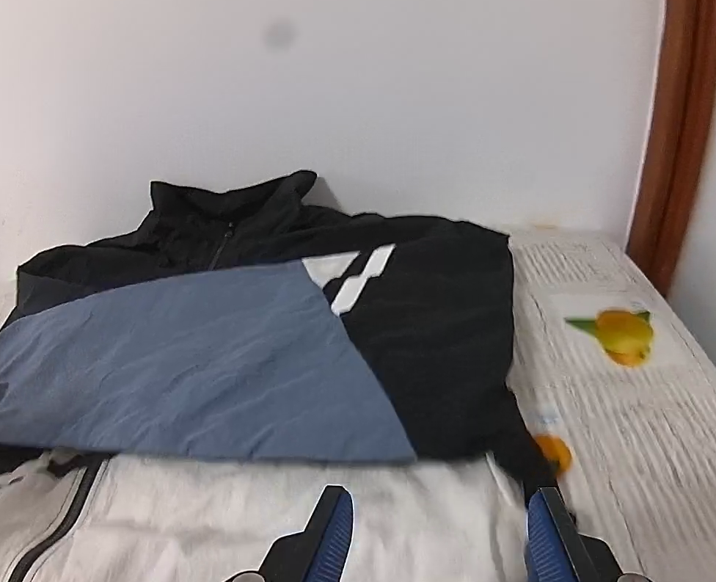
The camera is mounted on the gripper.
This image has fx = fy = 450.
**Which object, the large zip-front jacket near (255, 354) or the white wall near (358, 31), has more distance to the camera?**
white wall

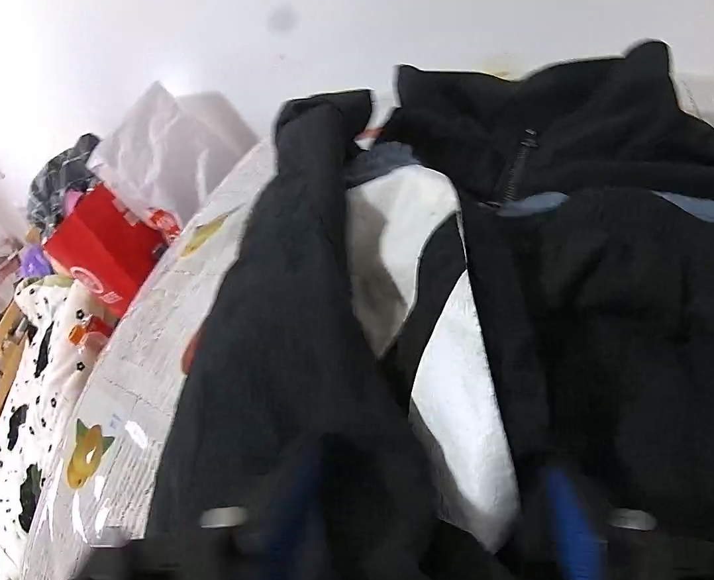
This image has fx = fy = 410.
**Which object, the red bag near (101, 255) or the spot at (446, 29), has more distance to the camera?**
red bag near (101, 255)

